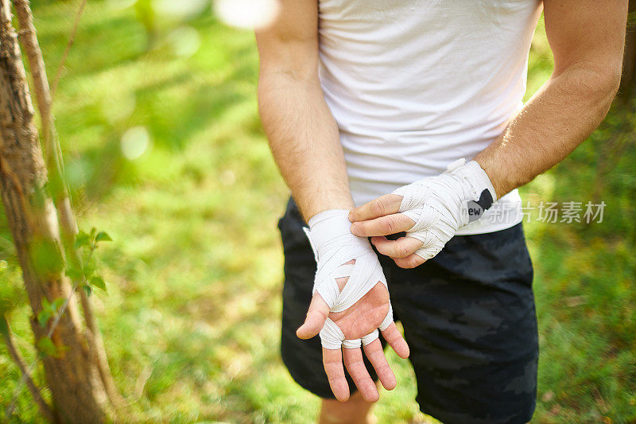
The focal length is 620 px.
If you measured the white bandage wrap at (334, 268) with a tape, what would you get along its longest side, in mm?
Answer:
169 mm.
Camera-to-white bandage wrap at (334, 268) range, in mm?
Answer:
746 mm.
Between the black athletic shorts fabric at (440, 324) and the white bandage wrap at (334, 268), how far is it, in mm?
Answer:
200 mm.
